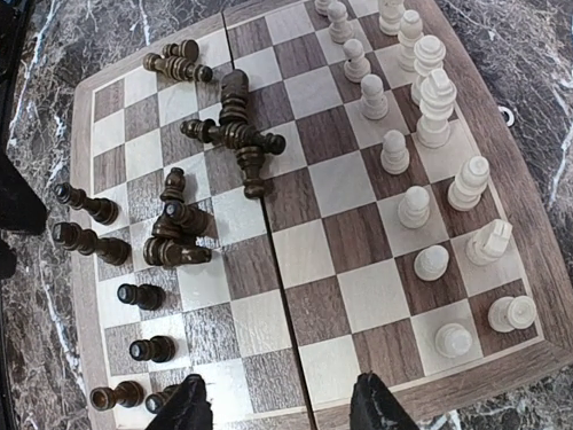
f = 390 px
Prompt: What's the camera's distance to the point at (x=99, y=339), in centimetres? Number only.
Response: 22.1

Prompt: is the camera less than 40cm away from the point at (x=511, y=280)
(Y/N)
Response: Y

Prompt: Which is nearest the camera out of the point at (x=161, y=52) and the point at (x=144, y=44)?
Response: point at (x=161, y=52)

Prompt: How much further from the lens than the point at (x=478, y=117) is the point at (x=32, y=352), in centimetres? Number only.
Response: 6.6

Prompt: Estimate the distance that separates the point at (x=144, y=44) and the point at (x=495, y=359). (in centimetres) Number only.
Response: 35.4

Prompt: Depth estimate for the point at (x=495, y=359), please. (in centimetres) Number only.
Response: 16.3

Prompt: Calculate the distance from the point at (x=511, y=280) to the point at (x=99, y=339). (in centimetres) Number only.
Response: 23.9

